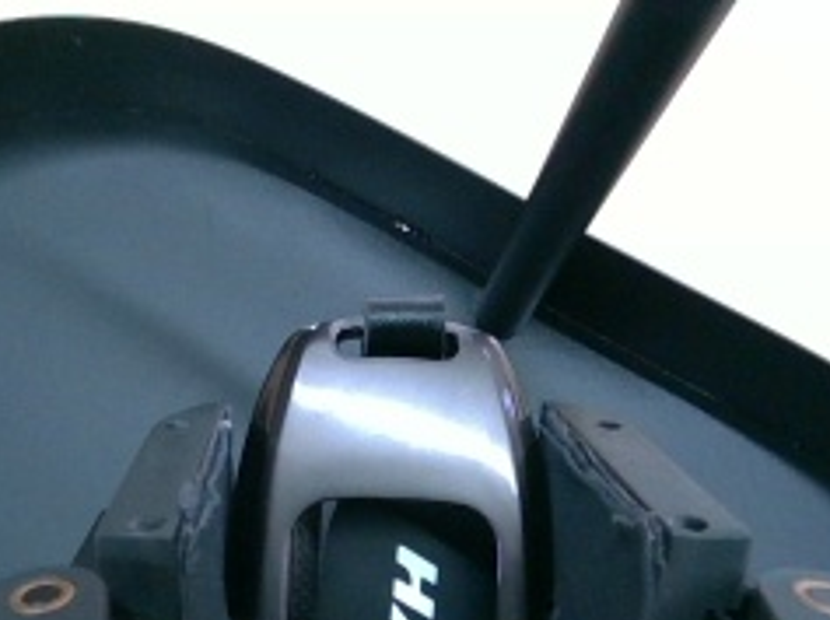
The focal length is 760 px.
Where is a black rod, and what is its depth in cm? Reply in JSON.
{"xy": [604, 159], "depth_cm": 11.5}
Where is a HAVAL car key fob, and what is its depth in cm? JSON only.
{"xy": [386, 579], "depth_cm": 8.5}
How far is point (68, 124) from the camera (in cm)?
19.1
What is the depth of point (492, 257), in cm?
17.3
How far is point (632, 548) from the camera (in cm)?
7.2
